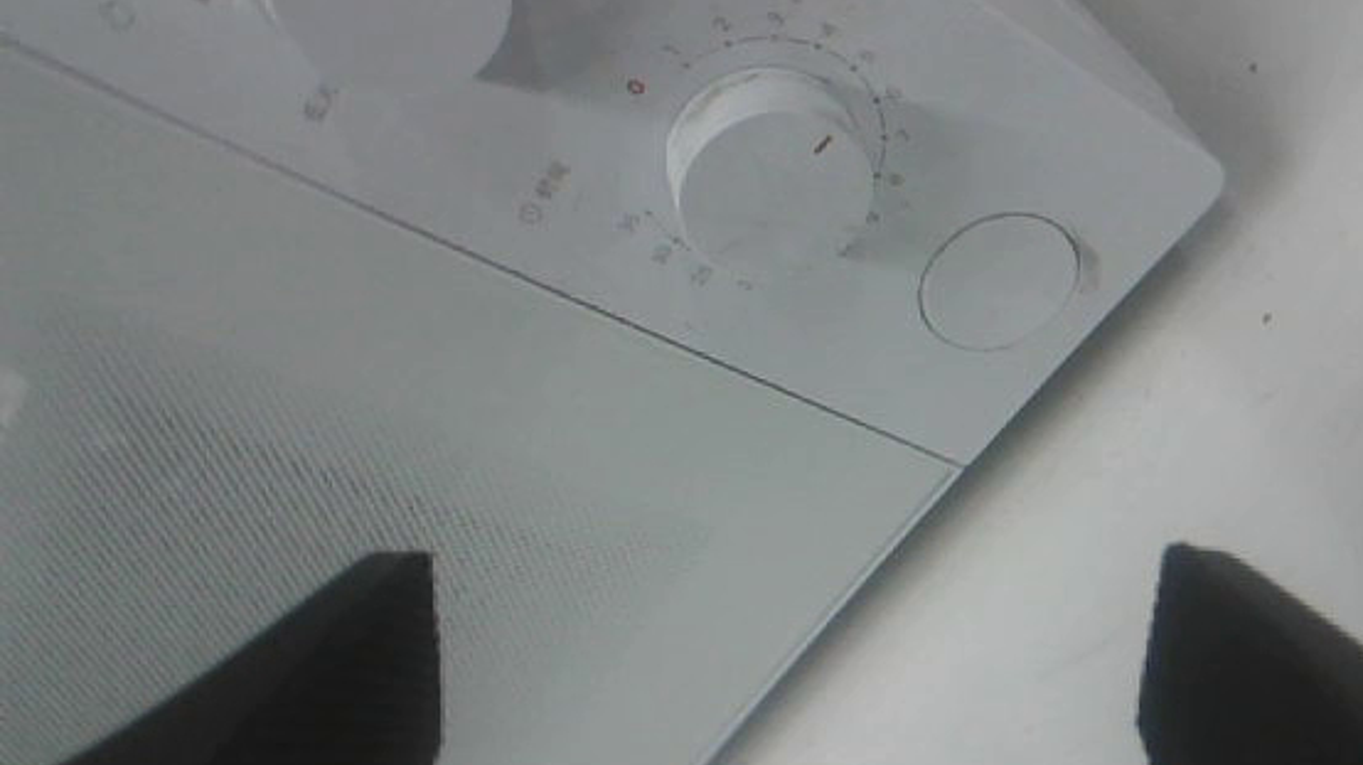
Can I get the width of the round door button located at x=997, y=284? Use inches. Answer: ~1.4in
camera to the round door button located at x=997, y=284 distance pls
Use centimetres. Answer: ~26.3cm
